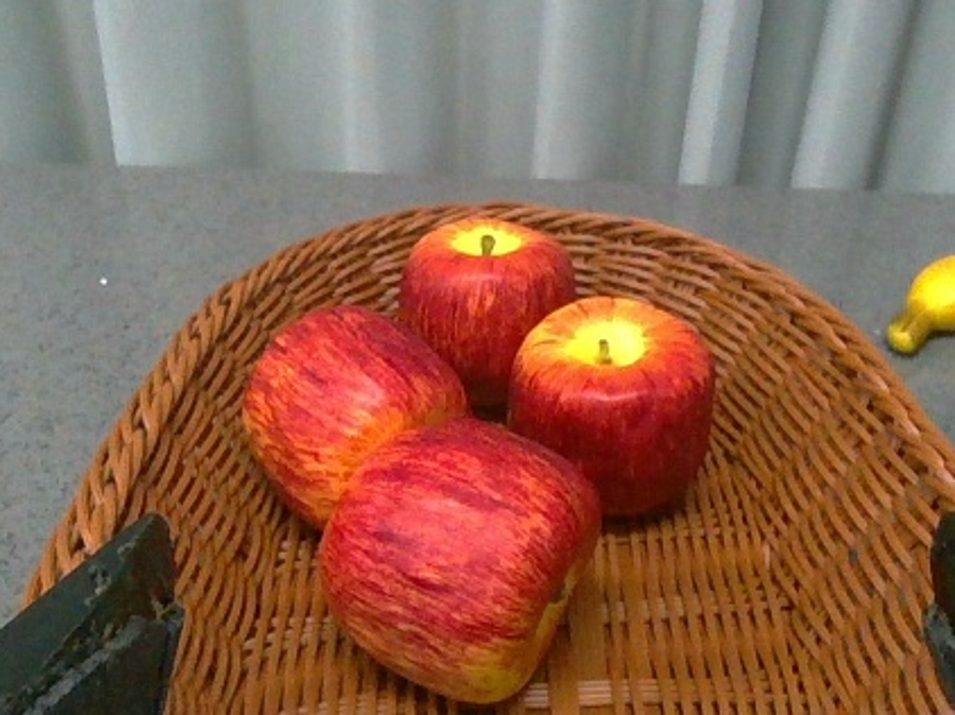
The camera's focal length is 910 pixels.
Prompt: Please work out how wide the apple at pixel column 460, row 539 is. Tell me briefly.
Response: About 6.2 cm.

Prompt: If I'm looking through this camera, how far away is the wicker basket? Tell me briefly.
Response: Close to 24.6 cm.

